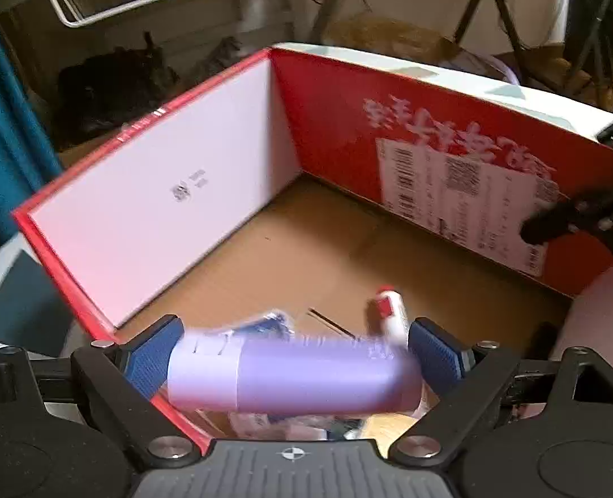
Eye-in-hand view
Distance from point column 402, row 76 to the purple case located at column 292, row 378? ~197 mm
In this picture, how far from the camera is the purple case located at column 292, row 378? ~124 mm
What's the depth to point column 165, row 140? ~259 mm
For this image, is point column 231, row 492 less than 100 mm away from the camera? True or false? true
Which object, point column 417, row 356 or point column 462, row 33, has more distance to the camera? point column 462, row 33
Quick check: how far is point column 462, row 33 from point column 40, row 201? ~1375 mm
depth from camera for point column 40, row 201 ~207 mm
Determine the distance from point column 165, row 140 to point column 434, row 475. ~254 mm
